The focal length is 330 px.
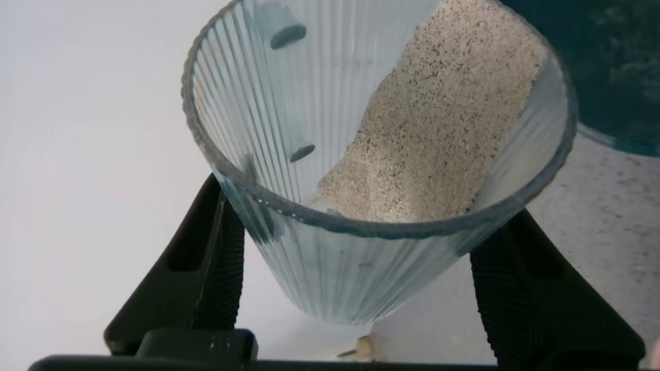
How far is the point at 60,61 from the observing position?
0.34 metres

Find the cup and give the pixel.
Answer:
(376,155)

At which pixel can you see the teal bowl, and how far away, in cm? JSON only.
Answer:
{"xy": [608, 62], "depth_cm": 16.5}

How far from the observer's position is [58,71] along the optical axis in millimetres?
347

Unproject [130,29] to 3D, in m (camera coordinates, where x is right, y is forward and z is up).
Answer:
(-0.198, 0.338, 0.159)

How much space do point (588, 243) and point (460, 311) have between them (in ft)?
0.92

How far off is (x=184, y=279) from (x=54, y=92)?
40.4 centimetres

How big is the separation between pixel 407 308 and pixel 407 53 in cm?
71.4

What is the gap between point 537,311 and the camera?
0.07 meters

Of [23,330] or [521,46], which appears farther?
[23,330]

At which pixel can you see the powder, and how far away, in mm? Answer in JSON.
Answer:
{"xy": [443, 123], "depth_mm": 122}

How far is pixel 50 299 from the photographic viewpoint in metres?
0.55

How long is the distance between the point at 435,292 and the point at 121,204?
0.51 meters

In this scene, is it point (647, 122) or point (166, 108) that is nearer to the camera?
point (647, 122)

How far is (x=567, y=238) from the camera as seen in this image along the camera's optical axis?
0.924 feet

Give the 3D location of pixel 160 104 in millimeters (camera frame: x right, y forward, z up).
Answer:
(-194, 393, 95)

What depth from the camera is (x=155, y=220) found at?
0.49 metres

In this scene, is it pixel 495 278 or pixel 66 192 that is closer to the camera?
pixel 495 278

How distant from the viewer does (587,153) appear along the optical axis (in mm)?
243

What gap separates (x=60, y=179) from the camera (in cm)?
42.3
